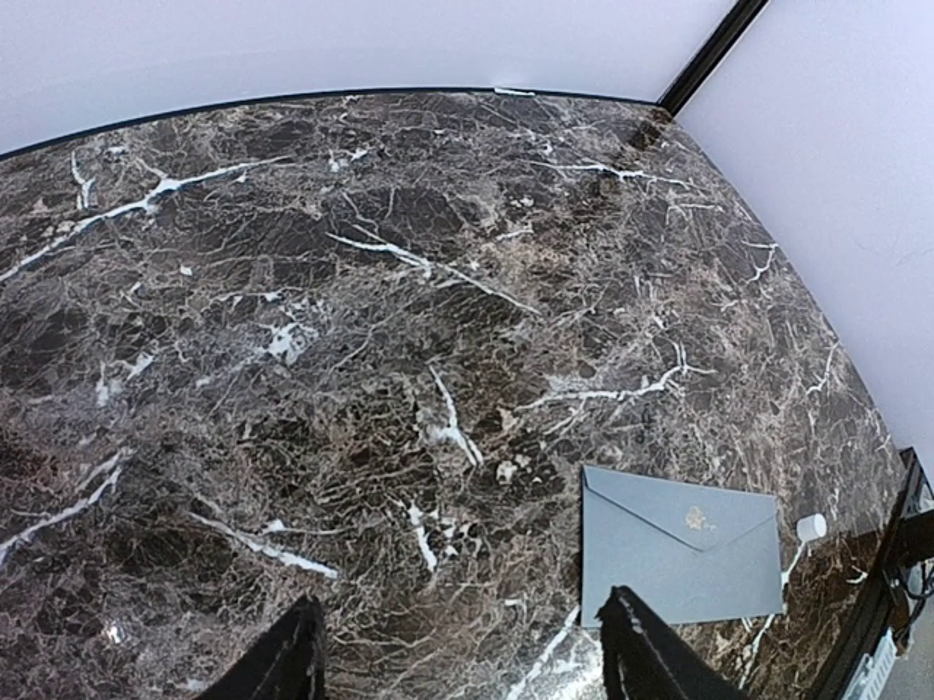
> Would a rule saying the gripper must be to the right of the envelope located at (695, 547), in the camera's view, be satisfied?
No.
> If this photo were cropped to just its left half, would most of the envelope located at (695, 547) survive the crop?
No.
